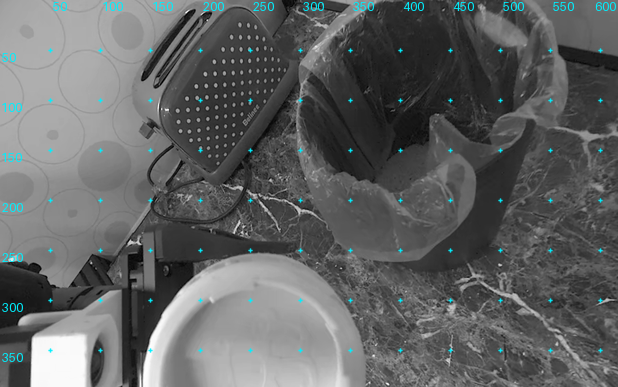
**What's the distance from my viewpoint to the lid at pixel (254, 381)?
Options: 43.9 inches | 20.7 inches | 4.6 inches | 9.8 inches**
4.6 inches

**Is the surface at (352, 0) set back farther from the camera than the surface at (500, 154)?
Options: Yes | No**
Yes

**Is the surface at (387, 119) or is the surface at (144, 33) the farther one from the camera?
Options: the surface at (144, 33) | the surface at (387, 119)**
the surface at (144, 33)

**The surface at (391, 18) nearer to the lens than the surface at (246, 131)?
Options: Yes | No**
Yes

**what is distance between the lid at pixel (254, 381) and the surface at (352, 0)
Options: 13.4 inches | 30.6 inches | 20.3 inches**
30.6 inches

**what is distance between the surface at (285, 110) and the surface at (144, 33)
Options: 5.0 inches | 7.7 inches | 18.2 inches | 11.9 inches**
11.9 inches

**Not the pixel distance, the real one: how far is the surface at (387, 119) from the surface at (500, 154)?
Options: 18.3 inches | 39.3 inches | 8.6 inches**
8.6 inches

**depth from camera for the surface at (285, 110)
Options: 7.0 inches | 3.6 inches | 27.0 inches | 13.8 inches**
27.0 inches

